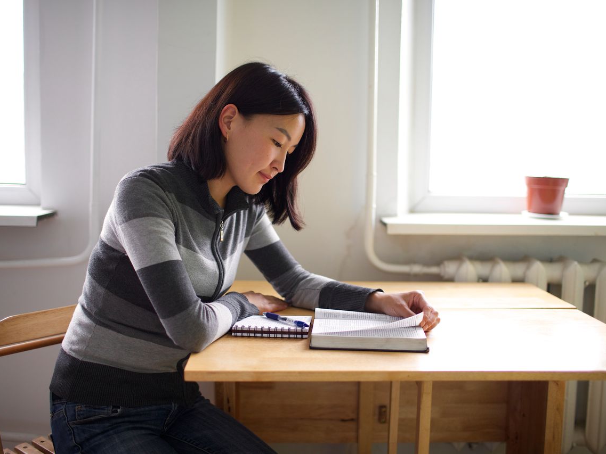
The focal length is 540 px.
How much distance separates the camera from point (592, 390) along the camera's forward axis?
5.86ft

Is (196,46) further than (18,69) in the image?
No

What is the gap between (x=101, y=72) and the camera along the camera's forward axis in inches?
67.8

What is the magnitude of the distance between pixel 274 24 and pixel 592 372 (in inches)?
55.8

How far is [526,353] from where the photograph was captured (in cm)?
109

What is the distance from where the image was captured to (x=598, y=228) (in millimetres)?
1773

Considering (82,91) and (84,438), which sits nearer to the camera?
(84,438)

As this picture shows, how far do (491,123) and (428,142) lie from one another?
0.26m

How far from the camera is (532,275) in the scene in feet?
5.82

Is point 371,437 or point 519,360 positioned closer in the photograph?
point 519,360

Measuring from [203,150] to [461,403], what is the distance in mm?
1259

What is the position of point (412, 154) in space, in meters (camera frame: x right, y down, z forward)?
(0.41, -0.28, 2.03)

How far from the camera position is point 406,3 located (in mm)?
1865

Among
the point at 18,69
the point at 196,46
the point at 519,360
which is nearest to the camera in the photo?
the point at 519,360

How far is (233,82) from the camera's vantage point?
120 centimetres

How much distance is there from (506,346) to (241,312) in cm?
59

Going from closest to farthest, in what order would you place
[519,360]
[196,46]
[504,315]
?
[519,360]
[504,315]
[196,46]

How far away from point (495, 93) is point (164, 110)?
4.00 ft

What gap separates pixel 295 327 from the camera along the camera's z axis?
3.86 feet

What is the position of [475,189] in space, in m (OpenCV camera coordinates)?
(0.67, -0.15, 2.07)

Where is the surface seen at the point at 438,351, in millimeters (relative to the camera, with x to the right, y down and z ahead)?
(279, 256, 1099)

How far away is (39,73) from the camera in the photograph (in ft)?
5.93

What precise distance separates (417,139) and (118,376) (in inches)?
53.9
